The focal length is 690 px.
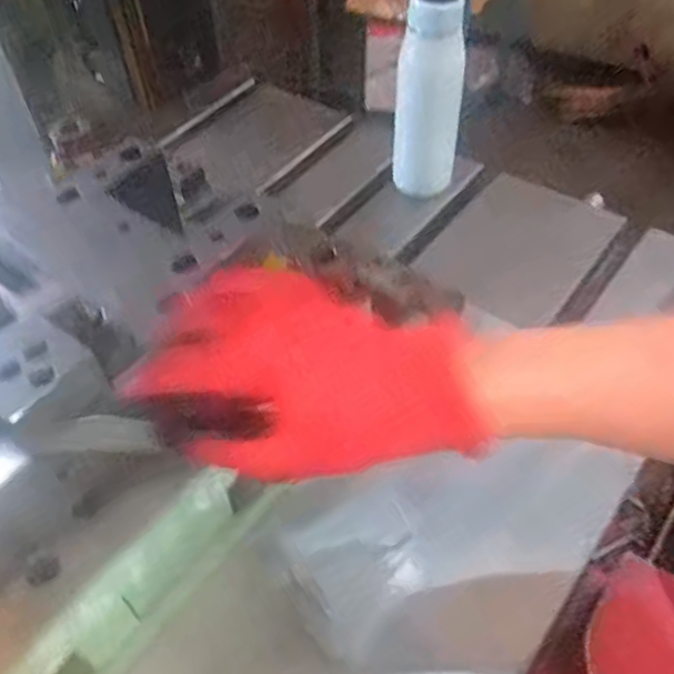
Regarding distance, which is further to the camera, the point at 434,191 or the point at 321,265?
the point at 434,191

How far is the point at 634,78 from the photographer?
101.17 inches

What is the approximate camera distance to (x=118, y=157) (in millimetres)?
596

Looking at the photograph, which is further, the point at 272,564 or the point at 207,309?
the point at 272,564

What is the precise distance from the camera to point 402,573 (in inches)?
20.82

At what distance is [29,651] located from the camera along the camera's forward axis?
40.5 centimetres

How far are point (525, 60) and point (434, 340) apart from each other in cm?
251.1

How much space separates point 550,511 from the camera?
1.793 feet

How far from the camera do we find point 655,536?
821 millimetres

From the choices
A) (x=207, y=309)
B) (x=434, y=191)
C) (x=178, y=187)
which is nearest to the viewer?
(x=207, y=309)

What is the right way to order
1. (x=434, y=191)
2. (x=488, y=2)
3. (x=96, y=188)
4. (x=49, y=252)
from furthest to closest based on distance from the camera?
1. (x=488, y=2)
2. (x=434, y=191)
3. (x=96, y=188)
4. (x=49, y=252)

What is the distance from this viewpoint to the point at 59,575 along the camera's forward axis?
1.368ft

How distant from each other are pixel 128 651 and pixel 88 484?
0.15 m

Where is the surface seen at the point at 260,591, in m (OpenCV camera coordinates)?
(-0.058, 0.190, 0.512)

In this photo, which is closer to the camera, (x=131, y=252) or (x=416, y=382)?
(x=416, y=382)

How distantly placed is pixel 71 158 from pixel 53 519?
346 mm

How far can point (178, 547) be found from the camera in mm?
466

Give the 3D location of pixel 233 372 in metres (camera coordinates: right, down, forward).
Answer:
(-0.039, 0.013, 0.257)

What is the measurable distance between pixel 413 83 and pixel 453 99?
1.78 inches

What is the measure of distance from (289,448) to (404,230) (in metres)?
0.62

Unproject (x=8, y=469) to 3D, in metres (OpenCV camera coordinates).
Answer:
(-0.191, 0.077, 0.391)

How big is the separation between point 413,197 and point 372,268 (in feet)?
0.73

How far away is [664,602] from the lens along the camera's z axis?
533 mm
